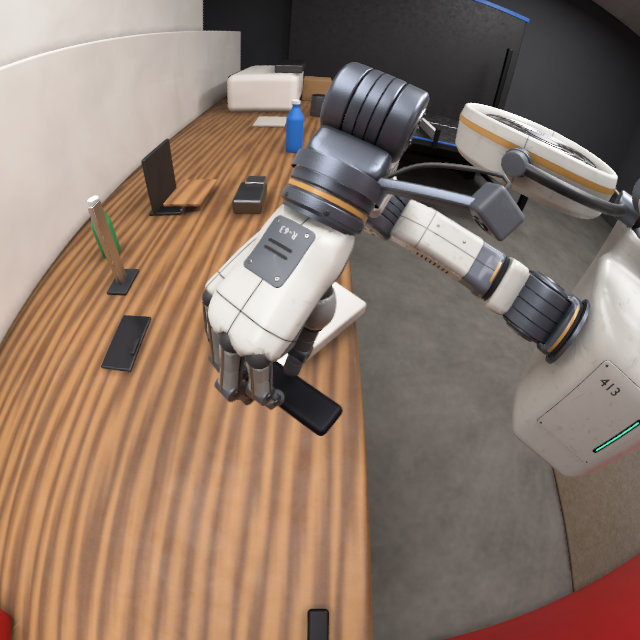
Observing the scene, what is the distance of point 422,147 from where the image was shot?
12.162ft

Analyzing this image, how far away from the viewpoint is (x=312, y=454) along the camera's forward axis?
1.610 feet

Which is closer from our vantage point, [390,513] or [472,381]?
[390,513]

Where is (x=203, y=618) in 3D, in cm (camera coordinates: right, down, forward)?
(-16.3, 41.7, 29.9)

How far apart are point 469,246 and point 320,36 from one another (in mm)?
3621

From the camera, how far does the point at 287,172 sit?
115.2 centimetres

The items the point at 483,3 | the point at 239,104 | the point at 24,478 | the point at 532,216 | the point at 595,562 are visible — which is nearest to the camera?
the point at 24,478

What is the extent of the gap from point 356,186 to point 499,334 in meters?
2.17

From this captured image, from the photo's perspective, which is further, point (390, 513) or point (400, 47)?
point (400, 47)

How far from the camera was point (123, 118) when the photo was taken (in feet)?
3.13

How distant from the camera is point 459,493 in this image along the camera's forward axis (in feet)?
4.25

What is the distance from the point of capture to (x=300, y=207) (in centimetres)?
18.8

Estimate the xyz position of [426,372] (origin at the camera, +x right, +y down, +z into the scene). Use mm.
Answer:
(596, 294, 1746)

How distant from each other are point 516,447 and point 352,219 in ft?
5.90

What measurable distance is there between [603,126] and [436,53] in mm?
2982

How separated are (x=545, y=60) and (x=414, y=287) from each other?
12.451 feet

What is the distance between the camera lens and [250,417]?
0.52 meters

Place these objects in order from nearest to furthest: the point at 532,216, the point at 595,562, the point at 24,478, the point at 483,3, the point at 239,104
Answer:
the point at 24,478 → the point at 595,562 → the point at 239,104 → the point at 483,3 → the point at 532,216

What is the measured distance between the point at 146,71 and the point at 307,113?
111.3 cm

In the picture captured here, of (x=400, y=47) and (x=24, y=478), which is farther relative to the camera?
(x=400, y=47)

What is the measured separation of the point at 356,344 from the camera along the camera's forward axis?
0.65m

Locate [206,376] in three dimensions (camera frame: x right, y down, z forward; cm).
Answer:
(-20.8, 10.3, 56.7)

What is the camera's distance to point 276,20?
8.213ft
